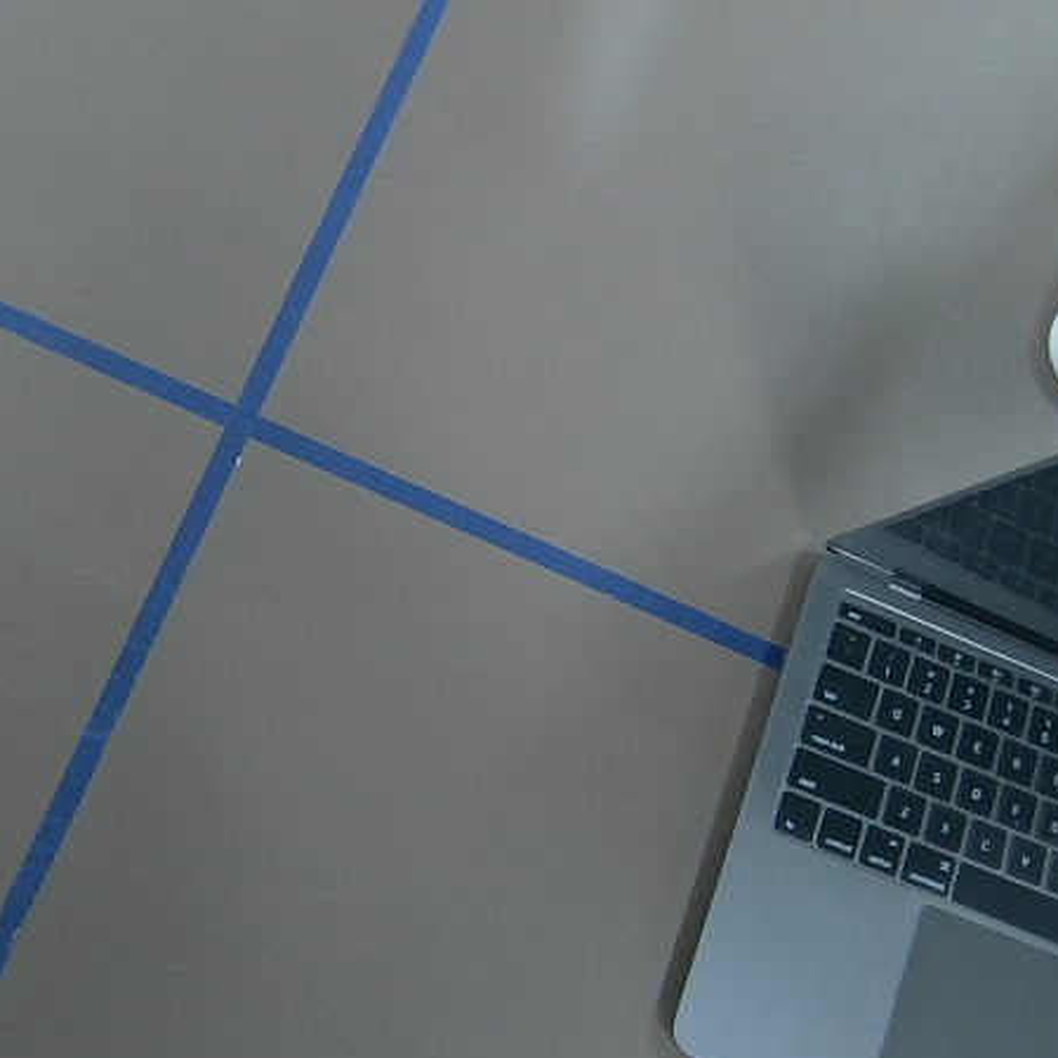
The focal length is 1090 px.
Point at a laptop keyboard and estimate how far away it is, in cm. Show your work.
Location: (948, 771)
Edge pixels: (943, 894), (1028, 676)
Size in pixels = √((1028 - 943)² + (894 - 676)²) = 234 px
Actual size ≈ 10.1 cm
Depth = focal length · actual size / size in pixels = 1090 · 10.1 / 234 = 47.0 cm
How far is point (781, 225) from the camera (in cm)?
49.1
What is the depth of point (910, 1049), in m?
0.437
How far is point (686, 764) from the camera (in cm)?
44.9
